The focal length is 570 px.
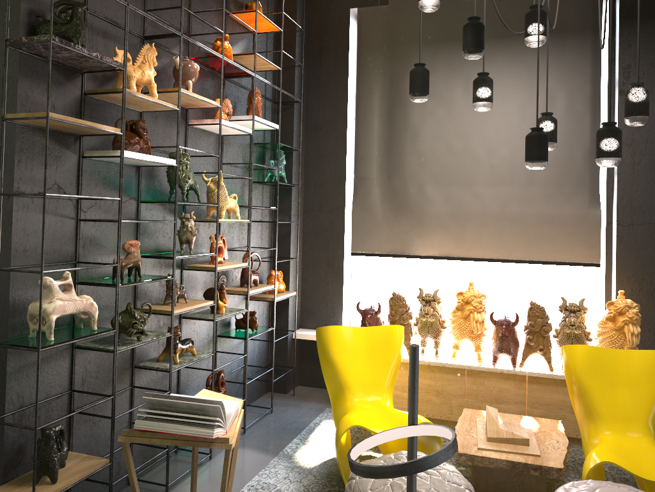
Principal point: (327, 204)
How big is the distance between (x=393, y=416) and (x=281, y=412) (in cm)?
145

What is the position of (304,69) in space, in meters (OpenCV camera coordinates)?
(-0.23, -1.33, 5.58)

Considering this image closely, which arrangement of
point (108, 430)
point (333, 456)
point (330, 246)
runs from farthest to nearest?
point (330, 246)
point (333, 456)
point (108, 430)

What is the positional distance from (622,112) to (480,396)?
8.28ft

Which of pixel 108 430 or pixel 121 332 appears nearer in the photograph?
pixel 121 332

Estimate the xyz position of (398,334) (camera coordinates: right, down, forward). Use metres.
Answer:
(0.51, 0.93, 4.08)

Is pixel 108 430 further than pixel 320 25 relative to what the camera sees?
No

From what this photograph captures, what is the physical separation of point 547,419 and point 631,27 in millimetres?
3095

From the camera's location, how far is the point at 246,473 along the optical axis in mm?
3640

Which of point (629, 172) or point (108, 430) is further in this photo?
point (629, 172)

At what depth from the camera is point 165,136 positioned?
12.2 ft

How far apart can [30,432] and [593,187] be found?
4.40 metres

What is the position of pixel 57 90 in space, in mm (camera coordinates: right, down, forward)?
(-1365, -576, 2858)

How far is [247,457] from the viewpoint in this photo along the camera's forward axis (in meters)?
3.88

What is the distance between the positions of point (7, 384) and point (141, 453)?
123cm

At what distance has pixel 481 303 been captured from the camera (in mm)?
4371

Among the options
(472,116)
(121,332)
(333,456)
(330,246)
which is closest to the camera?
(121,332)

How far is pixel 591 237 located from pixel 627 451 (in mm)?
1993

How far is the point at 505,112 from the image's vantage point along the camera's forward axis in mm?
5027

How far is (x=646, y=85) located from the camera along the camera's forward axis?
4.48 m

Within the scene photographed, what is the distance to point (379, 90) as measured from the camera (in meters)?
5.40

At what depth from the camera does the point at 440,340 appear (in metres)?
4.59

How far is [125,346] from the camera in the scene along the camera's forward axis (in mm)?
2986
